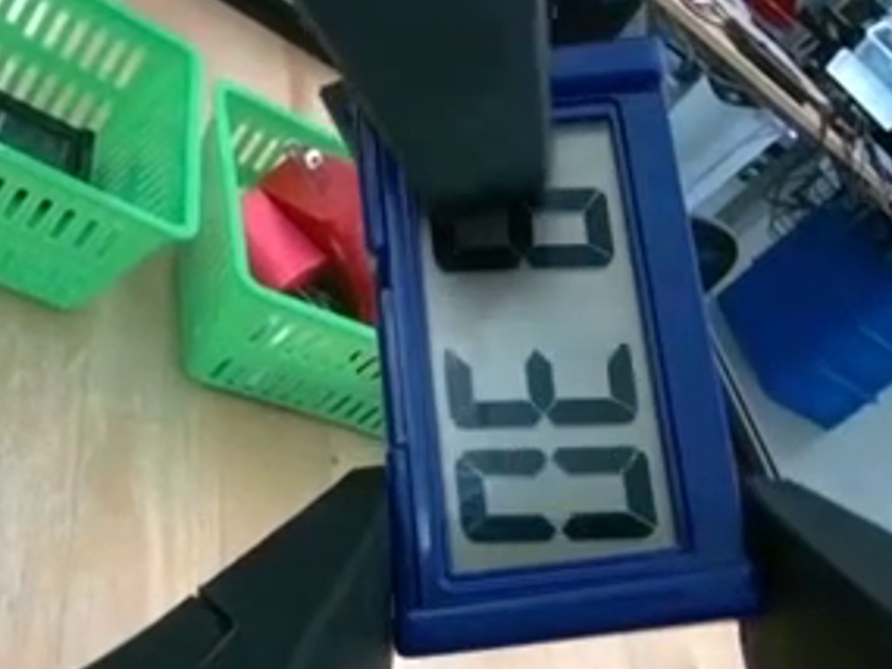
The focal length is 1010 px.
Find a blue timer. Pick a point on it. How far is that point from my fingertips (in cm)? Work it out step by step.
Where the fingertips would meet: at (560, 509), depth ≈ 10.9 cm
Blue timer: at (564, 498), depth ≈ 9.6 cm
Ahead = object depth - fingertip depth = 9.6 - 10.9 = -1.3 cm
Right of the fingertips ≈ -0.1 cm
Down from the fingertips ≈ -0.3 cm
Straight-line distance = √(ahead² + right² + down²) = √((-1.3)² + (-0.1)² + (-0.3)²) = 1.3 cm
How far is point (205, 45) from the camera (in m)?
0.503
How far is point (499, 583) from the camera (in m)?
0.093
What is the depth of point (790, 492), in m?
0.097
